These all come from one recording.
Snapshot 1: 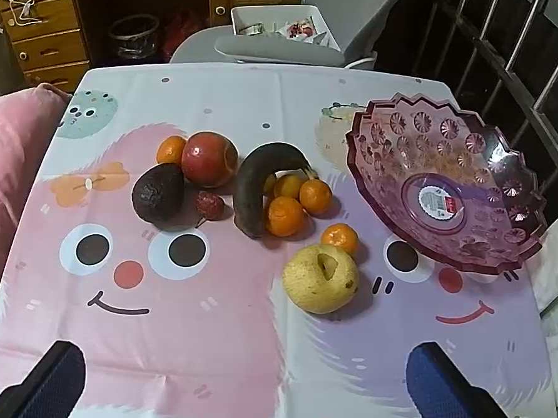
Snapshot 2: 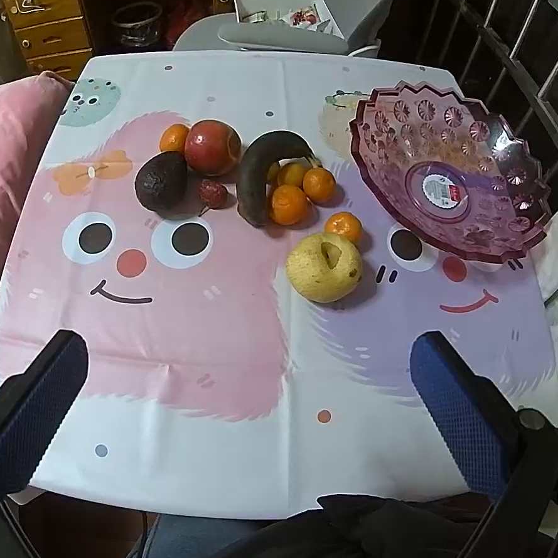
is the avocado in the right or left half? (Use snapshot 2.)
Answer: left
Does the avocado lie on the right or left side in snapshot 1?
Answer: left
